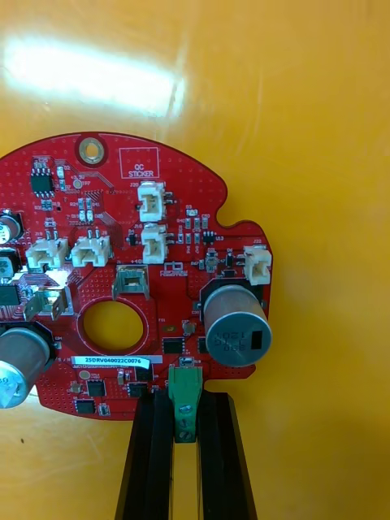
Q: To drag the white connector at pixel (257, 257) toward the centre of the photo, which way should it be pulled, left or right?
A. left
B. right
A: A
Q: Cropping away the half of the image with the white connector, which half would be kept, left or right?
A. left
B. right
A: A
